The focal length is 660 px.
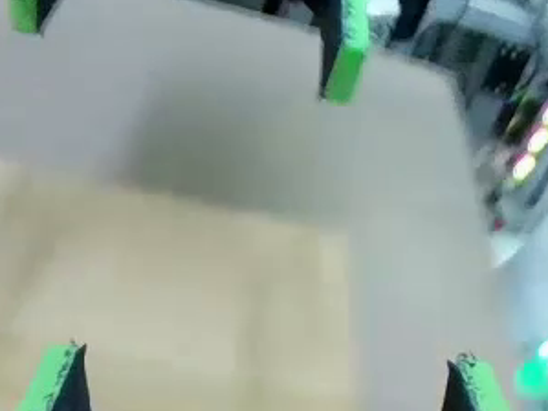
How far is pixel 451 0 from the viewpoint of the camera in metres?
1.459

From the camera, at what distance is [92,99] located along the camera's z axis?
0.548 meters

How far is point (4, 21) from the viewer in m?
0.612

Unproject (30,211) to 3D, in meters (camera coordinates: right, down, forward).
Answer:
(-0.112, 0.003, 0.293)

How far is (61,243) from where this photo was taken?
284mm

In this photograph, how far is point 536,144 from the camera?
6.850 ft

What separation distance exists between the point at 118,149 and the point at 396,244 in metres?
0.229

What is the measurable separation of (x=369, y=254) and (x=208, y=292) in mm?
231

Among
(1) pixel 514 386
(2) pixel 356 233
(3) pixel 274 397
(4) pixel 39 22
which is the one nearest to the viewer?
(4) pixel 39 22

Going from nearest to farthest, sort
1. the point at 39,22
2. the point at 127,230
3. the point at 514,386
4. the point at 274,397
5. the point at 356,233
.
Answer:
the point at 39,22, the point at 274,397, the point at 127,230, the point at 514,386, the point at 356,233

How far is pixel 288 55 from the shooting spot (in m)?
0.691

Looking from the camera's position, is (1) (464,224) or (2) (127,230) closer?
(2) (127,230)

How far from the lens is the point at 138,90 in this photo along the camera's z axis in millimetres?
573

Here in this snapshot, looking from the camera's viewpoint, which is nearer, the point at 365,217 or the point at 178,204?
the point at 178,204

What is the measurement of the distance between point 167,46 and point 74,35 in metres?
0.094

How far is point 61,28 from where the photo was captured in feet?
2.059

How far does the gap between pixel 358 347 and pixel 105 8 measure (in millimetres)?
463

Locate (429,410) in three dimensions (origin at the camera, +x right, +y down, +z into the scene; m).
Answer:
(0.100, 0.129, 0.400)

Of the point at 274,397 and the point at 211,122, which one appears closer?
the point at 274,397

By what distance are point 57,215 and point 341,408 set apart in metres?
0.153

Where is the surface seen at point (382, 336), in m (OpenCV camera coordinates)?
(0.073, 0.087, 0.436)

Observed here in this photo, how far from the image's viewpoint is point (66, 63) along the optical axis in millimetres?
581

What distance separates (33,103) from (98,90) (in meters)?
0.060
